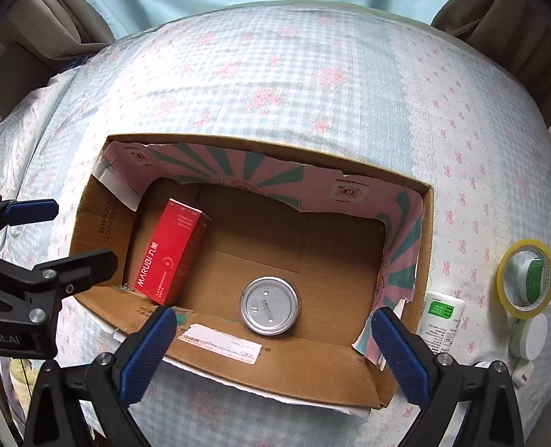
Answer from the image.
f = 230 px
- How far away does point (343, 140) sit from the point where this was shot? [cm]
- 25.9 cm
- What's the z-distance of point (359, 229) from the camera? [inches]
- 9.2 in
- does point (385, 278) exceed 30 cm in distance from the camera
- no
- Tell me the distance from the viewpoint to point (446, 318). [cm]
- 16.3 cm
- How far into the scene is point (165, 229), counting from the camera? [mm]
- 218 mm
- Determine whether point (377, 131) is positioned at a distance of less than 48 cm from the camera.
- yes
